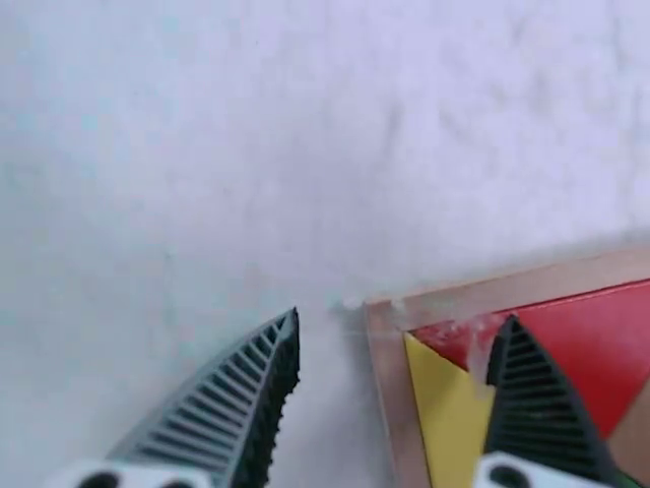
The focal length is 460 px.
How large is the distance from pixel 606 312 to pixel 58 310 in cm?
15.6

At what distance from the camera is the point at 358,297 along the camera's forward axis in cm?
13.5

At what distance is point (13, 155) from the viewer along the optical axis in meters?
0.12

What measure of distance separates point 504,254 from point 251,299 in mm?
77

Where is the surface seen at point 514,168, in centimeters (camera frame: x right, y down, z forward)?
(5.7, -2.3, 13.8)

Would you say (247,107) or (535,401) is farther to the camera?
(247,107)

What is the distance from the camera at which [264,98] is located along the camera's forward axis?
13.1cm

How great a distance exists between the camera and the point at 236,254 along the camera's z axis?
5.18 inches

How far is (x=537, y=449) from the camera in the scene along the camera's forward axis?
0.267ft

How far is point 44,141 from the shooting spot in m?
0.13

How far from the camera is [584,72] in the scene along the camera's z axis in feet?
0.46

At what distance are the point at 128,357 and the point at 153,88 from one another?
0.07 meters

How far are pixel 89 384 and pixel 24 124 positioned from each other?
0.07 metres

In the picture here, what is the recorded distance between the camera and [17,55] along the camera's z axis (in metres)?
0.12

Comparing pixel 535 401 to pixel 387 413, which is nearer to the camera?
pixel 535 401

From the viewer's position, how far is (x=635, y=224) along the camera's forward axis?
143 millimetres

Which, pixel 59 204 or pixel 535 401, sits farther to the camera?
pixel 59 204

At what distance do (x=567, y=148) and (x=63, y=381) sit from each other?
16.2 cm

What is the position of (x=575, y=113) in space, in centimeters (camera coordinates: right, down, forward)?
(7.6, -4.0, 13.9)

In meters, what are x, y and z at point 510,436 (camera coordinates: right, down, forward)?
(0.034, 0.035, 0.085)

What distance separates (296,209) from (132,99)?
5.4 centimetres
